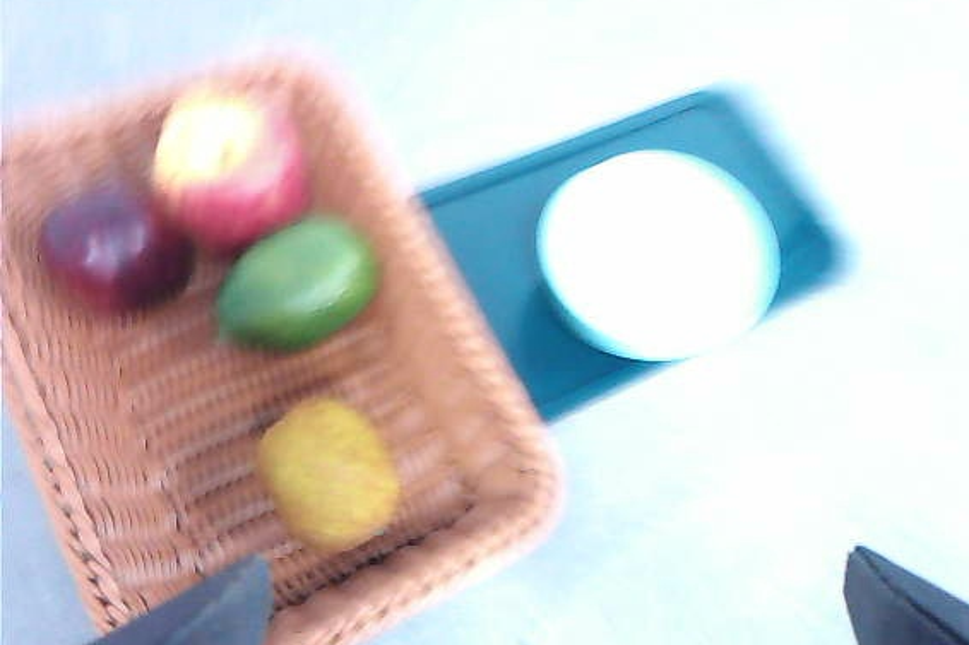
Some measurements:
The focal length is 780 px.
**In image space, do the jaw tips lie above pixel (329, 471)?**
No.

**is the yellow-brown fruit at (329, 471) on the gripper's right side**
no

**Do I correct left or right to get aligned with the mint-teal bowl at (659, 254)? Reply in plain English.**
Relative to the end effector, the mint-teal bowl at (659, 254) falls on the right.

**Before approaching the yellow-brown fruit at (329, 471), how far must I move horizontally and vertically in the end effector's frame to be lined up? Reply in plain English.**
In the gripper's frame, pointing the fingers straight at the yellow-brown fruit at (329, 471) calls for a shift of 10.4 centimetres to the left and 8.7 centimetres down.

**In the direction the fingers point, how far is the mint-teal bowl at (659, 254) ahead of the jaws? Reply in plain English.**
To be level with the mint-teal bowl at (659, 254), the gripper must still advance 34.5 centimetres.

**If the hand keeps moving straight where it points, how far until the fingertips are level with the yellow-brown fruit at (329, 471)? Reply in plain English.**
The axial distance from the jaws to the yellow-brown fruit at (329, 471) is 20.7 centimetres.

